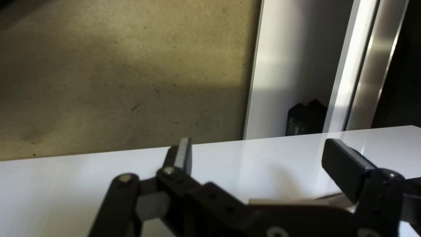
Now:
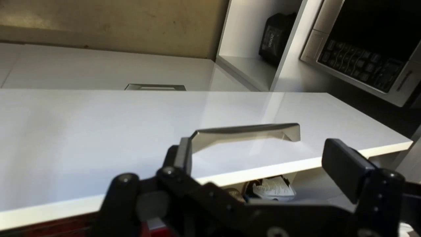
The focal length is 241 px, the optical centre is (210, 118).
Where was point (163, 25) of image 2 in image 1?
[186, 128]
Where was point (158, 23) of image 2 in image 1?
[182, 127]
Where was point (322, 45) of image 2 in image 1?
hidden
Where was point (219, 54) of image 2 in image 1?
hidden
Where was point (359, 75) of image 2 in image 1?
hidden
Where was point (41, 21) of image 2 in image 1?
[75, 146]
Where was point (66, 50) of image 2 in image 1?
hidden
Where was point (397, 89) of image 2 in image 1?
out of view
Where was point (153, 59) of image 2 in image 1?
hidden
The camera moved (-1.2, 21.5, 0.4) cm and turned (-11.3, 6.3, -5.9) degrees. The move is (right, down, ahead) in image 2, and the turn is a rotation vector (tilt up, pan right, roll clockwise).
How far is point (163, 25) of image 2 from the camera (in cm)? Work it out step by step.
Match in image 1: (186, 128)
Lens distortion: small
Without the rotation = (186, 128) rotated by (11.3, -6.3, 5.9) degrees = (160, 76)
Shift in y = 76 − 25 = 51 px
Pixels from centre = 76 − 118 = -42 px
Depth = (focal length × move down − pixels from centre × move ahead) ÷ shift = (241 × 21.5 − (-42) × 0.4) ÷ 51 = (5181.5 − (-16.8)) ÷ 51 = 5198.3 ÷ 51 = 101.9 cm
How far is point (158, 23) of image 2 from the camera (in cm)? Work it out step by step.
Match in image 1: (182, 127)
Lens distortion: small
Without the rotation = (182, 127) rotated by (11.3, -6.3, 5.9) degrees = (156, 74)
Shift in y = 74 − 23 = 51 px
Pixels from centre = 74 − 118 = -44 px
Depth = (focal length × move down − pixels from centre × move ahead) ÷ shift = (241 × 21.5 − (-44) × 0.4) ÷ 51 = (5181.5 − (-17.6)) ÷ 51 = 5199.1 ÷ 51 = 101.9 cm
